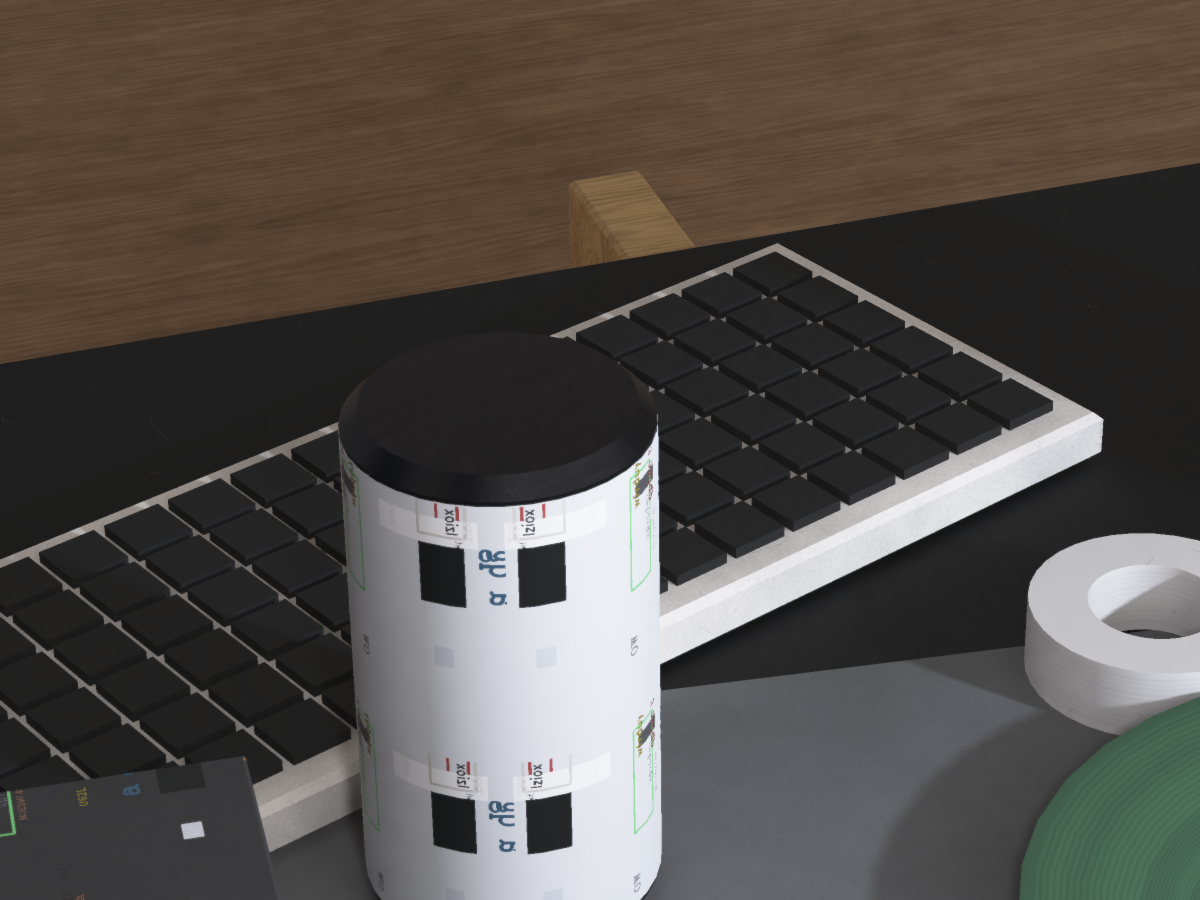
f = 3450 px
How much distance separates the camera from the point at (x=961, y=445)? Round it.
About 90 cm.

I'm wondering how far the can at (x=505, y=621) is from the point at (x=167, y=237). Round it.
About 234 cm.

Length of the straight line joining the point at (x=961, y=445) and the point at (x=282, y=658)? Round it.
About 19 cm.

